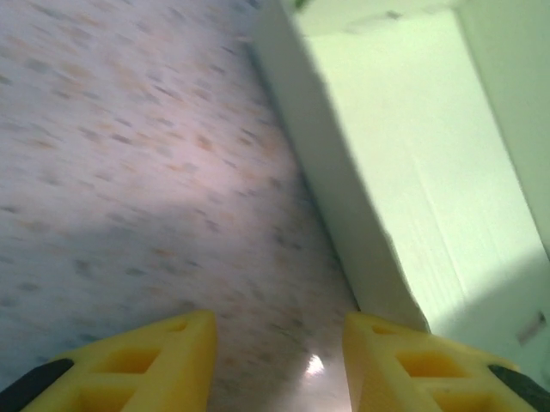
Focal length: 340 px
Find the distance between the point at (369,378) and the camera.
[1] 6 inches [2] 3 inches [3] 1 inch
2
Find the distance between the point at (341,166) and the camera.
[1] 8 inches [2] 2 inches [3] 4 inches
3
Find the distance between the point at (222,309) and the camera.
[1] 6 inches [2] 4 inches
2
